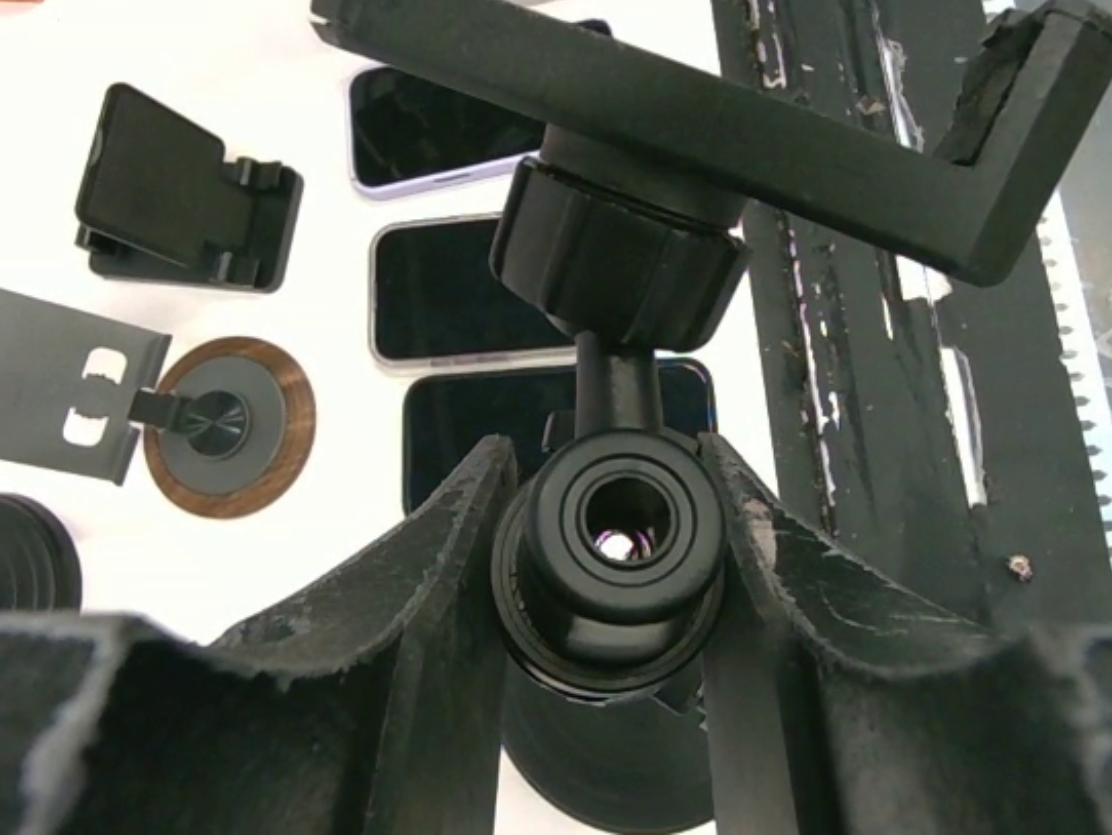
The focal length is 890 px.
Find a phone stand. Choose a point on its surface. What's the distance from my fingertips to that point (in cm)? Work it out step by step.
Where the fingertips would meet: pixel (605, 456), depth ≈ 14.9 cm
Phone stand: pixel (189, 210), depth ≈ 43.1 cm
Forward = object depth - fingertip depth = 43.1 - 14.9 = 28.2 cm
Right of the fingertips ≈ -20.7 cm
Down from the fingertips ≈ -8.5 cm
Distance = √(forward² + right² + down²) = √(28.2² + (-20.7)² + (-8.5)²) = 36.0 cm
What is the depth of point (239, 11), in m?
0.51
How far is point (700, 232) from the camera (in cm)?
12.0
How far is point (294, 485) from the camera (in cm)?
44.3
